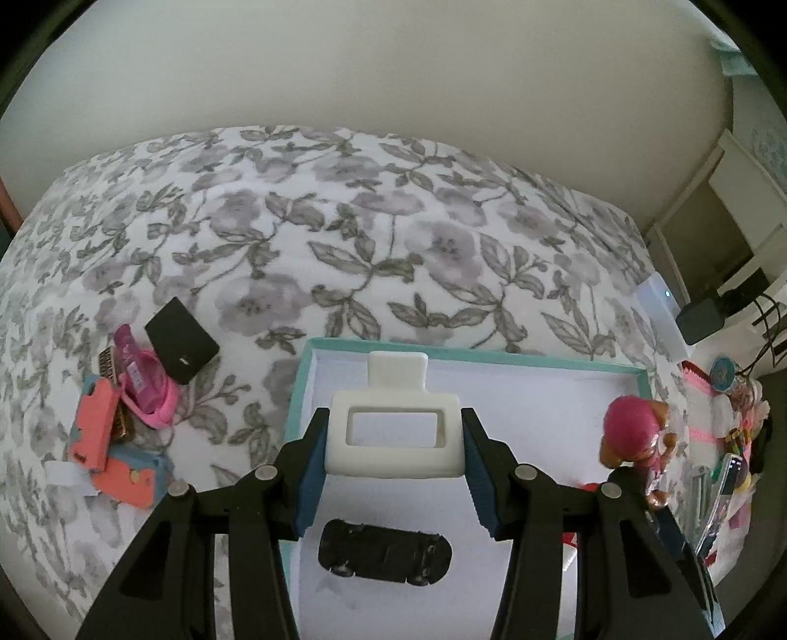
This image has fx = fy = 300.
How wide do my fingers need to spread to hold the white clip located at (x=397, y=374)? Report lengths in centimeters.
4.9
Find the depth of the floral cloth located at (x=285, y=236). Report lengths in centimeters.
25.0
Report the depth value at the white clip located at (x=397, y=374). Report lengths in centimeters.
11.6
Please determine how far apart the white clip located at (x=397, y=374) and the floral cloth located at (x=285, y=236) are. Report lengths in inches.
7.7
